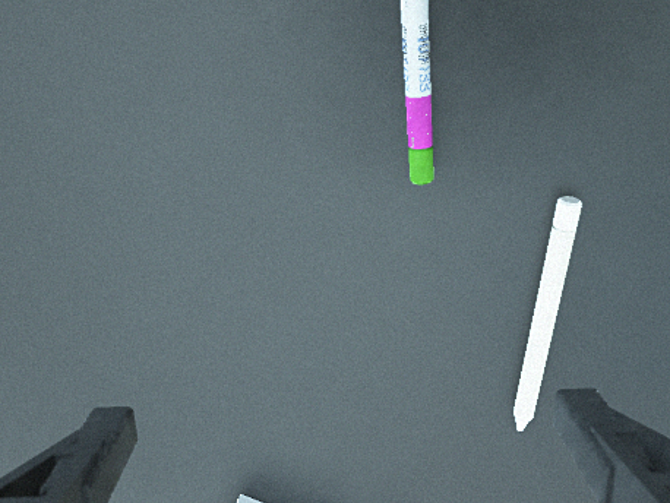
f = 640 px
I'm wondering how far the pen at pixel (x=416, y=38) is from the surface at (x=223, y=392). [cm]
19.2 centimetres
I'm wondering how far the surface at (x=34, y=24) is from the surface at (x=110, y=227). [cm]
8.6 centimetres
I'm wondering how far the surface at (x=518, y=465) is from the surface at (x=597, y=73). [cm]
18.7 centimetres
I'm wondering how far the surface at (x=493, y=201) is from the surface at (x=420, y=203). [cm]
2.8 centimetres
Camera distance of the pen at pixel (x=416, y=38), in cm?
21.9 centimetres
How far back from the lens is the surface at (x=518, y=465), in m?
0.310 metres
